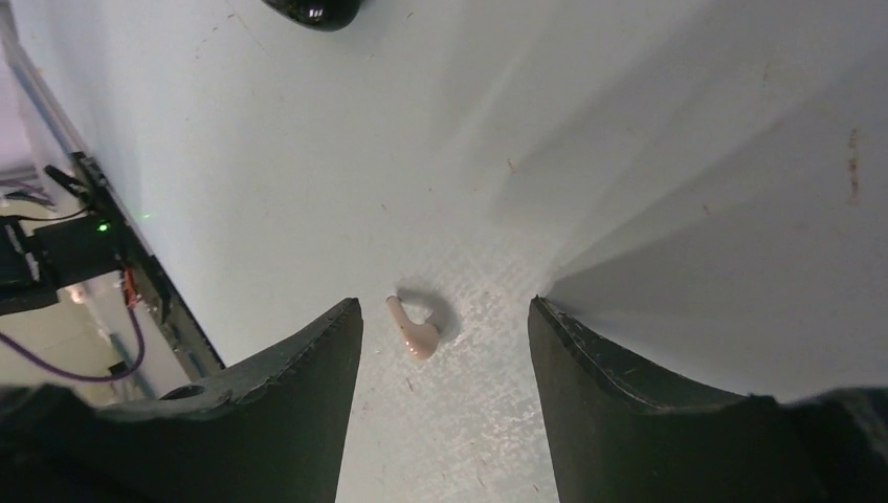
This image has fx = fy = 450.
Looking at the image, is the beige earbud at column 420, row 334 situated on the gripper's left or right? Left.
